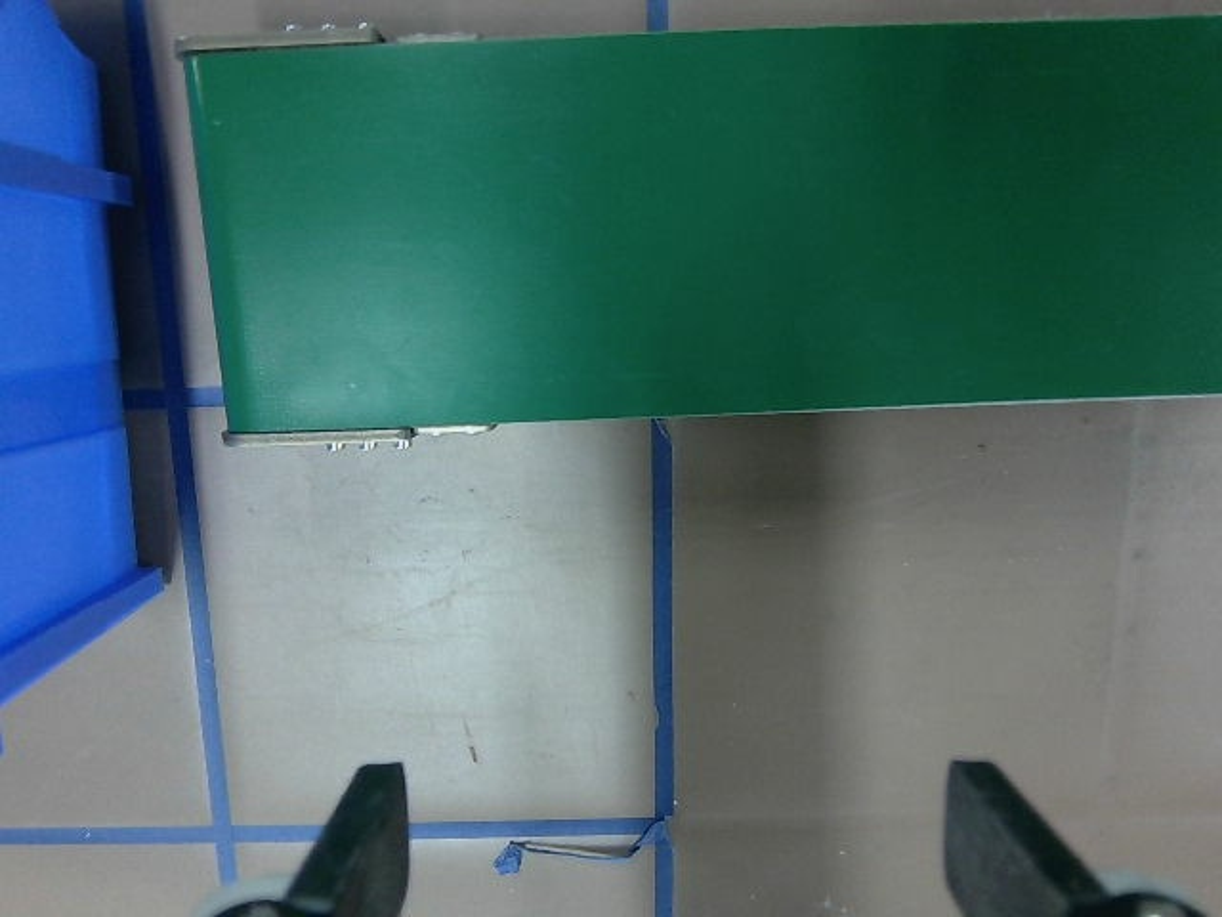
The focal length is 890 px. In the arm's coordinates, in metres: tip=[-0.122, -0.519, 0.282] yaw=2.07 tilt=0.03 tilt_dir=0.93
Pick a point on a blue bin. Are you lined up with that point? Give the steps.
Blue bin: at (73, 581)
Where the gripper would land: (638, 496)
Error right in the image ≈ -0.252 m
Error up in the image ≈ -0.021 m
Image right, in the arm's axes = (cos(yaw), sin(yaw)) = (cos(2.07), sin(2.07)) = (-0.479, 0.878)
Image up, in the arm's axes = (-sin(yaw), cos(yaw)) = (-0.878, -0.479)
Move = error right × image right + error up × image up = -0.252 × (-0.479, 0.878) + (-0.021) × (-0.878, -0.479) = (0.139, -0.211) m
New position = tip + move = (-0.122, -0.519) + (0.139, -0.211) = (0.017, -0.730) m
Length of the move = √(0.139² + (-0.211)²) = 0.253 m
Lined up (within 0.02 m)? 0.253 ≥ 0.02, so no
